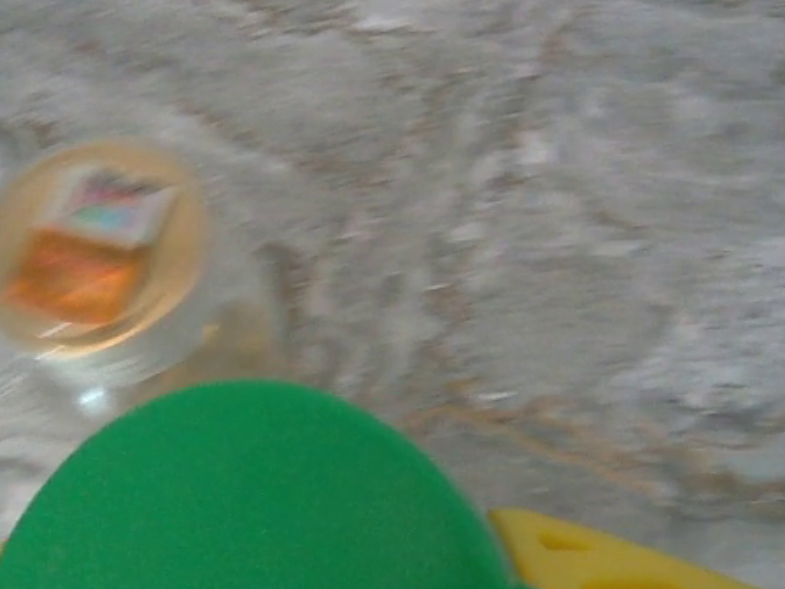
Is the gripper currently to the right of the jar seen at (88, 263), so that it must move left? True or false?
true

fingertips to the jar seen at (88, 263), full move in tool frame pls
The gripper should go 31 mm left, 32 mm up and 25 mm forward.

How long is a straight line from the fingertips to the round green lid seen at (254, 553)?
Something like 41 mm.

